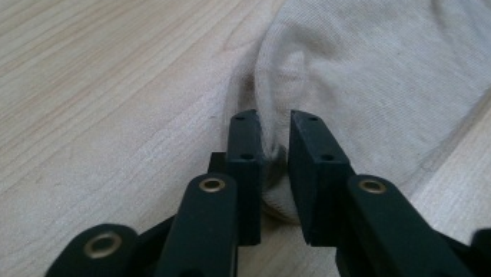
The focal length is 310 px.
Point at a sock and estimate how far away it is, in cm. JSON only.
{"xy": [381, 55], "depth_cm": 12.6}
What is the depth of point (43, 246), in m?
0.104
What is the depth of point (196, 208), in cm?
6.2
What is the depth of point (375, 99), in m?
0.113
